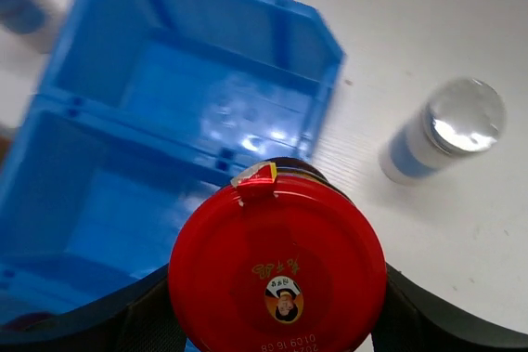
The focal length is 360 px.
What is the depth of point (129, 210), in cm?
40.5
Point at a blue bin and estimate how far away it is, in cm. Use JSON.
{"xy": [172, 90], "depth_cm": 41.6}
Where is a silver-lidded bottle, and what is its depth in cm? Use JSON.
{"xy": [458, 124], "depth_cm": 27.3}
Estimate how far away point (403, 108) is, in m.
0.42
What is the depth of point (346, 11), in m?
0.43
